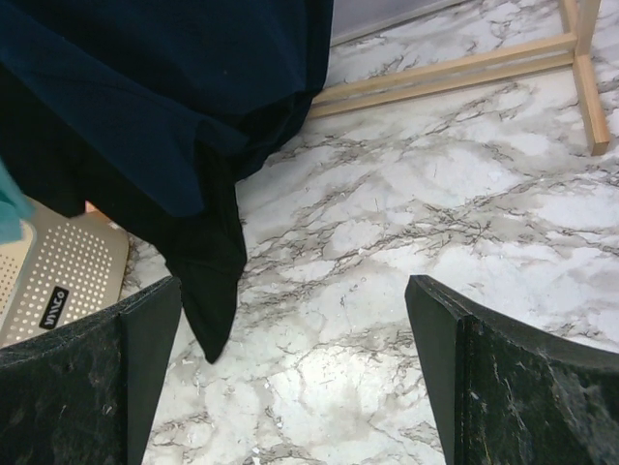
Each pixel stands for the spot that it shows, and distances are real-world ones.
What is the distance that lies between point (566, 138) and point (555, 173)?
0.159 feet

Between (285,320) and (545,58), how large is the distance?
1.475 feet

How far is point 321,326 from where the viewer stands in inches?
17.68

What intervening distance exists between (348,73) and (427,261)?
0.358m

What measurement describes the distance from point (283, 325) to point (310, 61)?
0.342 meters

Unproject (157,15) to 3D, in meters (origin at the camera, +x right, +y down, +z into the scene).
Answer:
(-0.137, -0.194, 0.335)

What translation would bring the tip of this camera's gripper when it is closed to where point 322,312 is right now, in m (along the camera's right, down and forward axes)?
(0.020, 0.075, 0.307)

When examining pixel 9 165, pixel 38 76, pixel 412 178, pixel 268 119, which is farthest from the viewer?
pixel 268 119

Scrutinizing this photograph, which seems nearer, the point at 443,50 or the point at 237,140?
the point at 237,140

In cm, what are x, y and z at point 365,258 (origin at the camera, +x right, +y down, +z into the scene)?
(6.6, 2.9, 46.5)

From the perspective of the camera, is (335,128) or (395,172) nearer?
(395,172)

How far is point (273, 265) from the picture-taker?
51.6 centimetres

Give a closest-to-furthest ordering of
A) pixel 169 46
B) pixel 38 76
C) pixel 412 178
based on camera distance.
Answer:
pixel 38 76 < pixel 169 46 < pixel 412 178

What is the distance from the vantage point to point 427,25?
0.595m

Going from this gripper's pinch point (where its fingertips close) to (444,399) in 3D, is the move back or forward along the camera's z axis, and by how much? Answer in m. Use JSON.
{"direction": "back", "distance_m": 0.039}

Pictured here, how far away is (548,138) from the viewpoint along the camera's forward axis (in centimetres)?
43.3

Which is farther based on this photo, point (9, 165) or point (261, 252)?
point (261, 252)

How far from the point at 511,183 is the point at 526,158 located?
3.6cm

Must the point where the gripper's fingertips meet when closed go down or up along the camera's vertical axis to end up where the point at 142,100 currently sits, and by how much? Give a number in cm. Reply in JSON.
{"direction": "up", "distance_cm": 14.0}

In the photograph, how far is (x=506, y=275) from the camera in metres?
0.390

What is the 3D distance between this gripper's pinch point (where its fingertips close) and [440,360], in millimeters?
61

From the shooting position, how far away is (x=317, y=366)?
0.431m

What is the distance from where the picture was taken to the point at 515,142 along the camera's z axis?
447 mm

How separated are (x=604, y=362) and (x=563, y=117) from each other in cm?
47.5

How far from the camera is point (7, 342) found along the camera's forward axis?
44.8 cm

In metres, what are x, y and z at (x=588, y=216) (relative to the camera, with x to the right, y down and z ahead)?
(0.280, -0.018, 0.381)

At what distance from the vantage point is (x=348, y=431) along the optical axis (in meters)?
0.387
